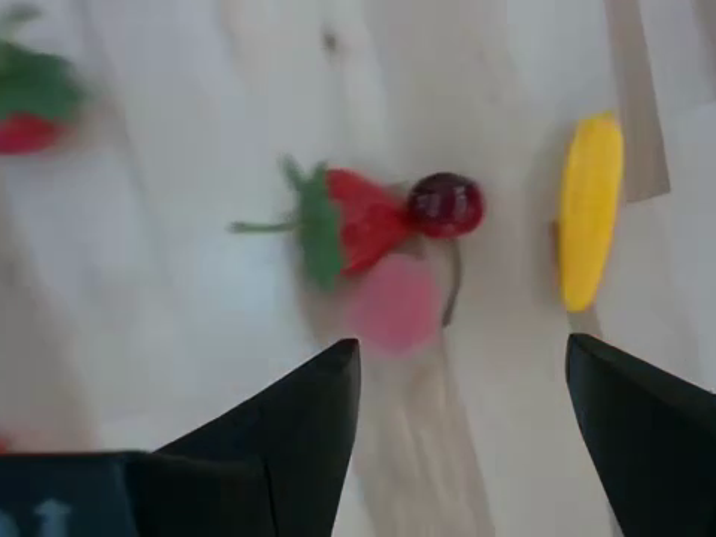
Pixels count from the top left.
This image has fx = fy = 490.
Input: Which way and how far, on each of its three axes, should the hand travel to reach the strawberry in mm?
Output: Estimate: 30 millimetres left, 22 millimetres up and 36 millimetres forward.
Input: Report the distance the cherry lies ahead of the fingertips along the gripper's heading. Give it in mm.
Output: Still 48 millimetres.
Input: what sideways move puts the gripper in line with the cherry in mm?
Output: Maybe 2 millimetres left.
